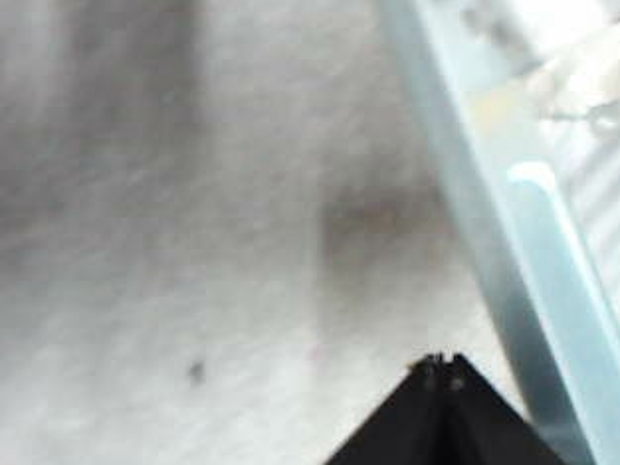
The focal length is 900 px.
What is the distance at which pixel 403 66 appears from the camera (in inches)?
4.81

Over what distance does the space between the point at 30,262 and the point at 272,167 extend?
0.064 metres

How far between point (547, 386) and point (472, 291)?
0.182m

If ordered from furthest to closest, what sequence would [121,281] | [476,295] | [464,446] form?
[476,295] → [121,281] → [464,446]

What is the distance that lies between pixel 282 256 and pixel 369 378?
5.6cm

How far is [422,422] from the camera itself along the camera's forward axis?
10.6cm

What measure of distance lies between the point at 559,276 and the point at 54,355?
82 millimetres

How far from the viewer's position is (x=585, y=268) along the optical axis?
13.4 cm

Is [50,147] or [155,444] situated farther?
[155,444]

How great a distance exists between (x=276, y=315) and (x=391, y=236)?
0.056 metres

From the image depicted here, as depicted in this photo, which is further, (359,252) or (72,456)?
(359,252)

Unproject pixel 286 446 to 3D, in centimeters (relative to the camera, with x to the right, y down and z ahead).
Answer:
(-0.5, 4.9, 21.1)

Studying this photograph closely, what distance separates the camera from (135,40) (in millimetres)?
162

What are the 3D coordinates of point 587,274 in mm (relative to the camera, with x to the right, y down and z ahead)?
(42, 7, 134)

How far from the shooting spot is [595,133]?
0.832 ft

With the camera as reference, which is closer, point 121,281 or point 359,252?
point 121,281

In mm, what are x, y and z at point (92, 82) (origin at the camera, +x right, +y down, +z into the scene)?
(-35, -25, 154)

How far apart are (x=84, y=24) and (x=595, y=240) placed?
146mm

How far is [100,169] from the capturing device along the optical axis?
0.158 meters

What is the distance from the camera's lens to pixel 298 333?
212 millimetres

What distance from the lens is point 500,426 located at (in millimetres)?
103

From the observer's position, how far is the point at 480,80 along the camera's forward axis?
0.125m

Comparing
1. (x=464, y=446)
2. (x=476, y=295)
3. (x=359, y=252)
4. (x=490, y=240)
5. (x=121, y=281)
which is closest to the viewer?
(x=464, y=446)
